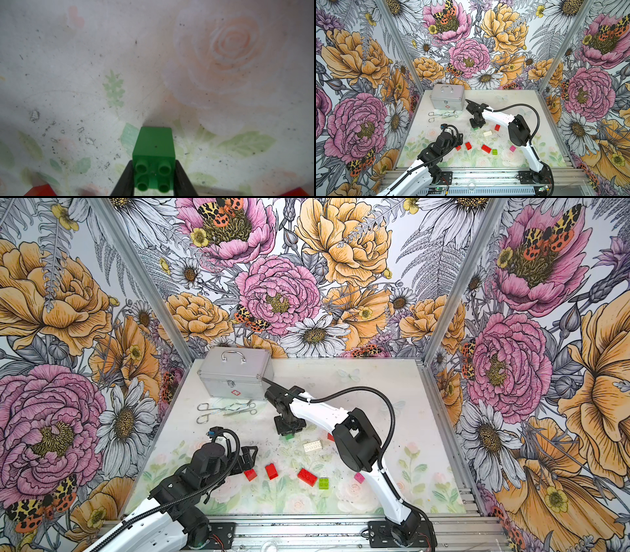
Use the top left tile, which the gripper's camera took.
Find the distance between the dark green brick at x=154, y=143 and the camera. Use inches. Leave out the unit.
3.6
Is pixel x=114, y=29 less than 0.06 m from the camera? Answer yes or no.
No
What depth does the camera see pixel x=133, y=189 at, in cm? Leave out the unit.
8.3
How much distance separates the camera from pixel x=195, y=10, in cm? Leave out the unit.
8.6
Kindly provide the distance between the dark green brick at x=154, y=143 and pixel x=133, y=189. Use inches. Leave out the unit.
1.3
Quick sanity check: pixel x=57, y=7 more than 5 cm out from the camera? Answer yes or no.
Yes
